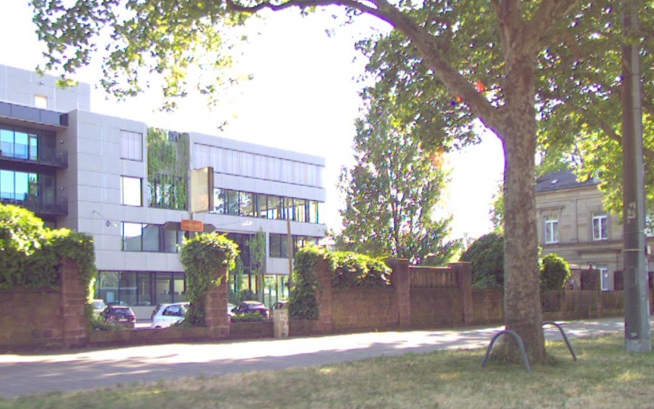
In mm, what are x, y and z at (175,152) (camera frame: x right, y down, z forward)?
(-13506, -4581, 64214)

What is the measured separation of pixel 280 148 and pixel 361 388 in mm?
65596

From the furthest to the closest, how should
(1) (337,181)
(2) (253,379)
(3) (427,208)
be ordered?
1. (1) (337,181)
2. (3) (427,208)
3. (2) (253,379)

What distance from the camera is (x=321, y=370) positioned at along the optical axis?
41.1 feet

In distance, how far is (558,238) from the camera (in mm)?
64200

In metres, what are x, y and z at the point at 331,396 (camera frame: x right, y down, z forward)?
(0.06, 2.40, 9.48)

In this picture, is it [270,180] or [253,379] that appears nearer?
[253,379]

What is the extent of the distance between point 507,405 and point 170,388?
455cm

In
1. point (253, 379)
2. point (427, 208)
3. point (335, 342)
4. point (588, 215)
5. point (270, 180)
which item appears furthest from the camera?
point (270, 180)

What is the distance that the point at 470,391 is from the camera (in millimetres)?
10063

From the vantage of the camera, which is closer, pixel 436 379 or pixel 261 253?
pixel 436 379

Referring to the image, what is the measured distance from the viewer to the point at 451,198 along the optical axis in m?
53.0

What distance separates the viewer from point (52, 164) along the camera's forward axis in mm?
55324

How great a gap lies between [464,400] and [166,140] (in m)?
57.4

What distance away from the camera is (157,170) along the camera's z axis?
6235 centimetres

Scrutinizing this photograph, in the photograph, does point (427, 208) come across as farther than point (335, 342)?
Yes

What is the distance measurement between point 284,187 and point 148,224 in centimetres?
1814

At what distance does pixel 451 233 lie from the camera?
51133 mm

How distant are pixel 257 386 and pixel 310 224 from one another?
221 feet

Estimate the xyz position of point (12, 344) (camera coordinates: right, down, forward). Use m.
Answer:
(-6.89, 2.93, 14.82)

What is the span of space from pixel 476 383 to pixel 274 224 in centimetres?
6297

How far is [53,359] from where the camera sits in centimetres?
1347

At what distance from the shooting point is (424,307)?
2829 centimetres
